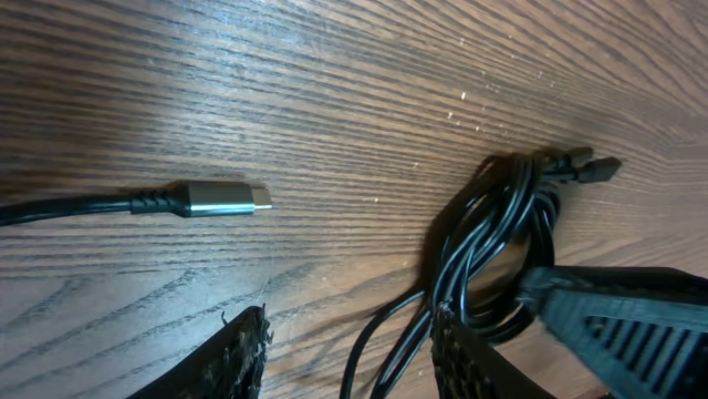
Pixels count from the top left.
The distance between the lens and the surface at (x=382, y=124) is 14.6 cm.
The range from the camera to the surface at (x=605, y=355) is 14.5 cm.
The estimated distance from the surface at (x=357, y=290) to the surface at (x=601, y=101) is 18.9 cm.
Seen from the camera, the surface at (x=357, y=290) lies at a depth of 17.0 cm.
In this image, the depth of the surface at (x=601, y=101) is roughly 21.9 cm.
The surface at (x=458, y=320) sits 8.3 cm from the camera.
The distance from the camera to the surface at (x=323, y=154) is 13.8 cm.
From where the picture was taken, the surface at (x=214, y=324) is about 13.8 cm away.
